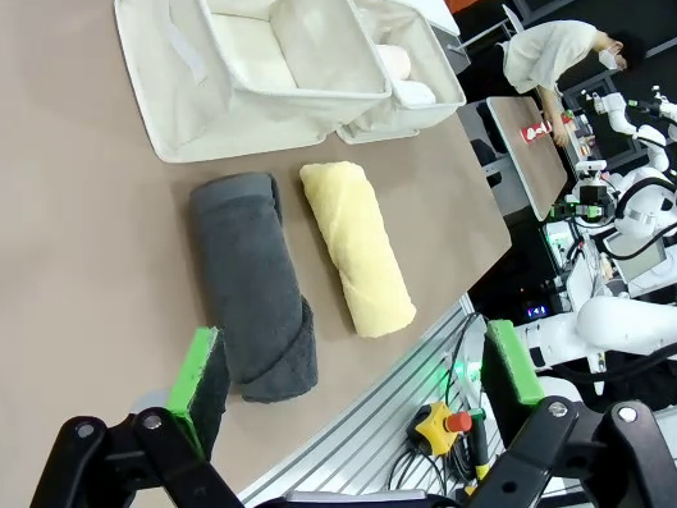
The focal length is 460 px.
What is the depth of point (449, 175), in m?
0.972
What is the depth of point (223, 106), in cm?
38.4
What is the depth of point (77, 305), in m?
0.320
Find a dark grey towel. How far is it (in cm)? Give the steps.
Location: (260, 309)
Edge pixels: (223, 178), (284, 399)
Size in pixels = √((284 - 223)² + (399 - 178)²) = 229 px
Physical size ≈ 20.1 cm
Distance = focal length × physical size / size in pixels = 460 × 20.1 / 229 = 40.4 cm
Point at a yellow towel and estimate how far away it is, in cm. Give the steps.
Location: (339, 191)
Edge pixels: (329, 164), (391, 331)
Size in pixels = √((391 - 329)² + (331 - 164)²) = 178 px
Physical size ≈ 21.1 cm
Distance = focal length × physical size / size in pixels = 460 × 21.1 / 178 = 54.5 cm
